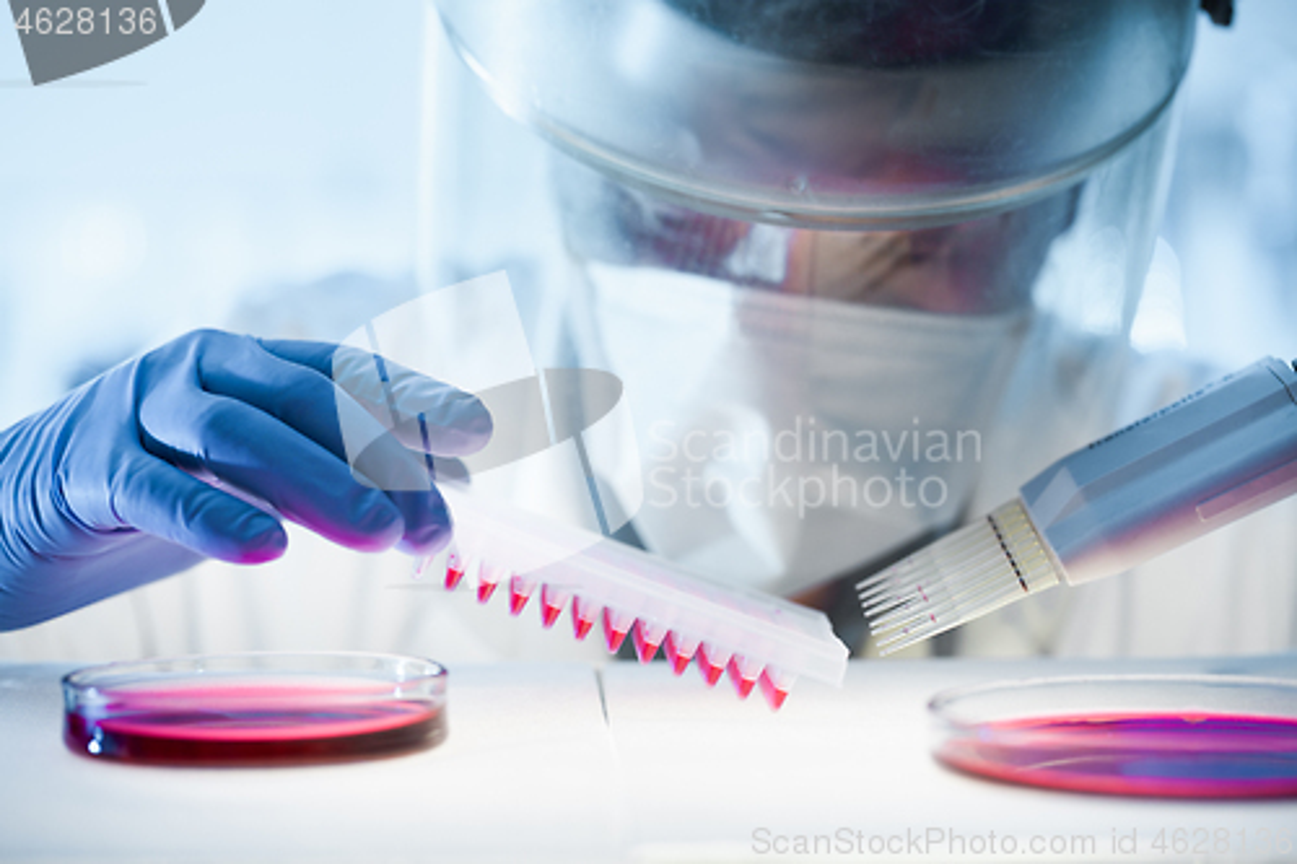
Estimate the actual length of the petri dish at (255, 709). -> My estimate is 9.0 cm.
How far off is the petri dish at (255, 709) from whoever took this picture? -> The depth is 30.6 cm.
